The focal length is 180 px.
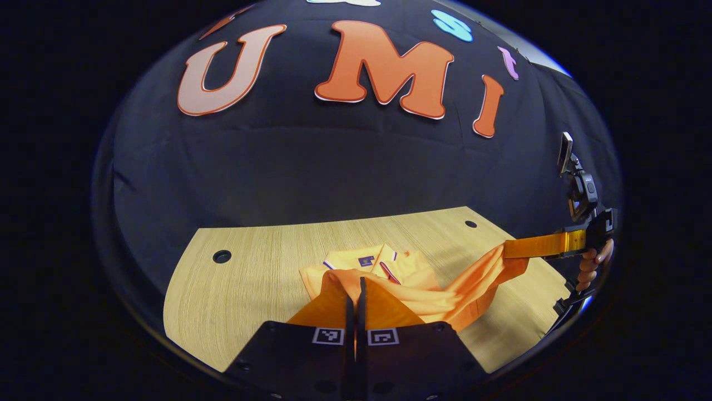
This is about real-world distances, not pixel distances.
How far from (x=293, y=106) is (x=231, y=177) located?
25.9 centimetres

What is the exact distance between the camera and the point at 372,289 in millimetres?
118

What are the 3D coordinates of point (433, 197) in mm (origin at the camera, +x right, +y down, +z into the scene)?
(298, -30, 631)

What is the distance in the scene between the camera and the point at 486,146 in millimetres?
532

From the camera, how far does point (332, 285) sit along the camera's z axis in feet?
0.413

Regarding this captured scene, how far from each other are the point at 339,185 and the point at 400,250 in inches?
10.39

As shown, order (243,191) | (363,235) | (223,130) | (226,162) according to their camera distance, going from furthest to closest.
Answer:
(363,235), (243,191), (226,162), (223,130)

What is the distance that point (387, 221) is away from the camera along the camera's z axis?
586 millimetres

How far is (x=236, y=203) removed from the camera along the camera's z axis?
0.423 meters

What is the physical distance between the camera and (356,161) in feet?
1.523

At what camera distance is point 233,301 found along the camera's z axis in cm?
23.9

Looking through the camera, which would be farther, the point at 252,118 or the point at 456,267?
the point at 456,267

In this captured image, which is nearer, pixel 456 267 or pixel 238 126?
pixel 238 126

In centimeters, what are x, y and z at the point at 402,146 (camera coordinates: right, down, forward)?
(13.4, -18.5, 46.9)

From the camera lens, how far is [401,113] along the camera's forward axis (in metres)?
0.404

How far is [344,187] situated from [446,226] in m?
0.396

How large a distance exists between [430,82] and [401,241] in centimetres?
52.9
